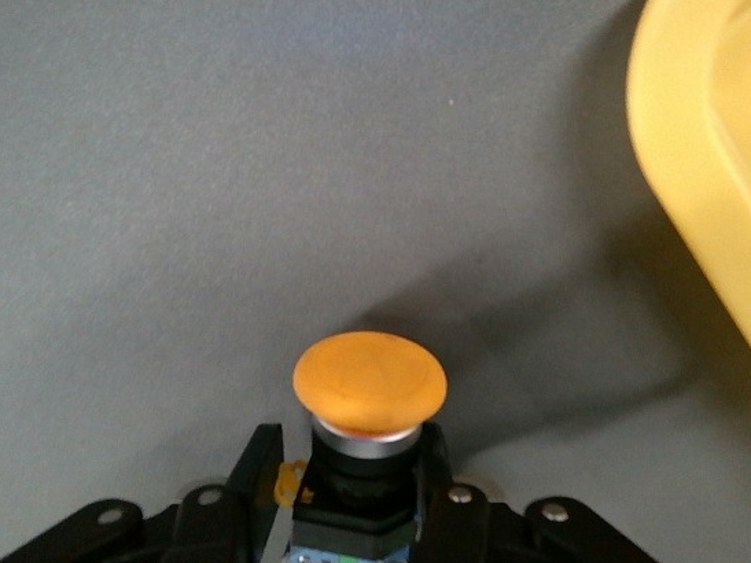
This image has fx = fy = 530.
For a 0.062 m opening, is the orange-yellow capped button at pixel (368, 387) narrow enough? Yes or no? yes
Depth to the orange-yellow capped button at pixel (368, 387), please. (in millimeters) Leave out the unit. 125
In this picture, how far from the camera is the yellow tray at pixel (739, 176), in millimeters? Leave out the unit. 104
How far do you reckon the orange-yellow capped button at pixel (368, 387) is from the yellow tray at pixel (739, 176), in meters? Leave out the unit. 0.089
